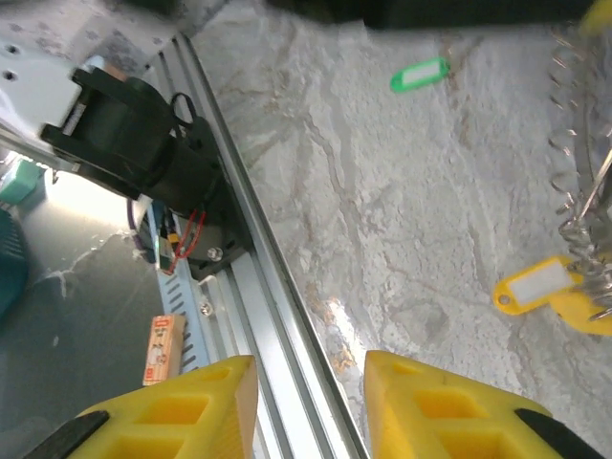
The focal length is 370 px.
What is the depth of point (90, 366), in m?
0.395
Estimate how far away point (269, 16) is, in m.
0.455
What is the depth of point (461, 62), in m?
0.294
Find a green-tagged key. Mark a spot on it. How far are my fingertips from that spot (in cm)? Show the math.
Where the fingertips would meet: pixel (311, 371), depth ≈ 9.3 cm
Green-tagged key: pixel (427, 72), depth ≈ 30.4 cm
Ahead = object depth − fingertip depth = 30.4 − 9.3 = 21.1 cm
Right of the fingertips ≈ 9.8 cm
Down from the fingertips ≈ -16.5 cm
Straight-line distance = √(ahead² + right² + down²) = √(21.1² + 9.8² + (-16.5)²) = 28.5 cm
